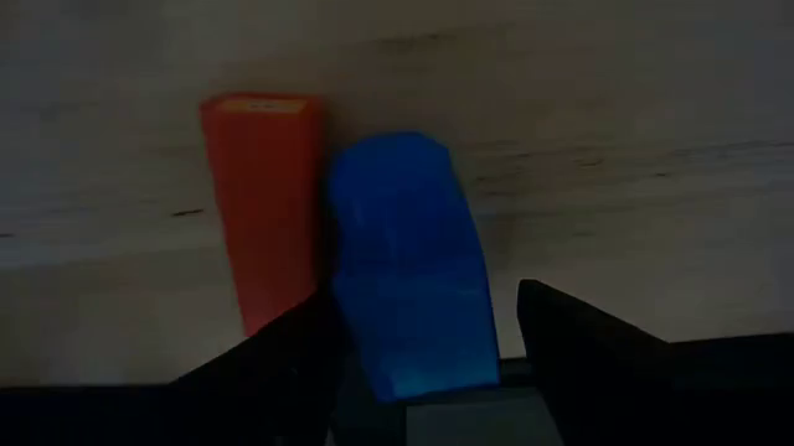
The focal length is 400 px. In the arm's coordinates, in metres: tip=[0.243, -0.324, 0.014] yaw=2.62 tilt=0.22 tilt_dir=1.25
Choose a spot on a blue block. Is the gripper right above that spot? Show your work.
Blue block: pixel (413, 268)
Where the gripper would land: (437, 296)
Offset right in the image: about -0.008 m
Offset up in the image: about 0.023 m
Image right, in the arm's axes = (cos(yaw), sin(yaw)) = (cos(2.62), sin(2.62)) = (-0.867, 0.498)
Image up, in the arm's axes = (-sin(yaw), cos(yaw)) = (-0.498, -0.867)
Move = offset right * image right + offset up * image up = -0.008 * (-0.867, 0.498) + 0.023 * (-0.498, -0.867) = (-0.005, -0.024) m
Target = tip + move = (0.243, -0.324) + (-0.005, -0.024) = (0.238, -0.348) m
Length of the move = sqrt((-0.005)^2 + (-0.024)^2) = 0.025 m
Lined up (within 0.02 m)? 0.025 >= 0.02, so no
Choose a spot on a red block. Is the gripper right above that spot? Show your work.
Red block: pixel (259, 203)
Where the gripper would land: (437, 296)
Offset right in the image: about -0.043 m
Offset up in the image: about 0.029 m
Image right, in the arm's axes = (cos(yaw), sin(yaw)) = (cos(2.62), sin(2.62)) = (-0.867, 0.498)
Image up, in the arm's axes = (-sin(yaw), cos(yaw)) = (-0.498, -0.867)
Move = offset right * image right + offset up * image up = -0.043 * (-0.867, 0.498) + 0.029 * (-0.498, -0.867) = (0.023, -0.047) m
Target = tip + move = (0.243, -0.324) + (0.023, -0.047) = (0.266, -0.371) m
Length of the move = sqrt(0.023^2 + (-0.047)^2) = 0.052 m
Lined up (within 0.02 m)? 0.052 >= 0.02, so no
